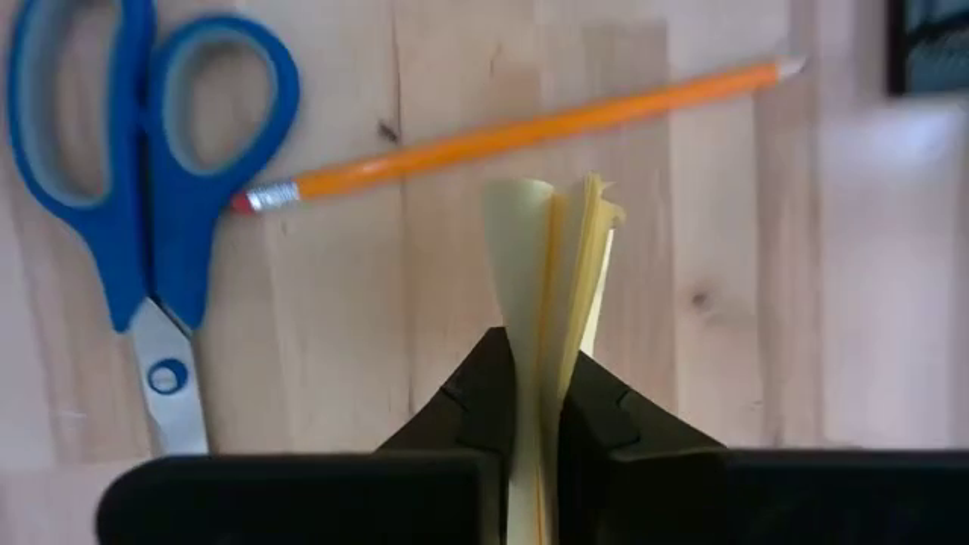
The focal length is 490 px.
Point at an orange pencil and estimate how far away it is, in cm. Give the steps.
Position in the image: (515, 135)
Edges: (230, 206), (802, 62)
Apparent span = sqrt((802 - 230)**2 + (206 - 62)**2) = 590 px
Physical span ~ 19.0 cm
Distance = focal length * physical span / apparent span = 490 * 19.0 / 590 = 15.8 cm
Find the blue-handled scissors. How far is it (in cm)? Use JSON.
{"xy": [144, 197], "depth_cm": 13.9}
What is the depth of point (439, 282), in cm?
15.9
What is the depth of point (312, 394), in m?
0.158
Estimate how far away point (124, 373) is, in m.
0.150
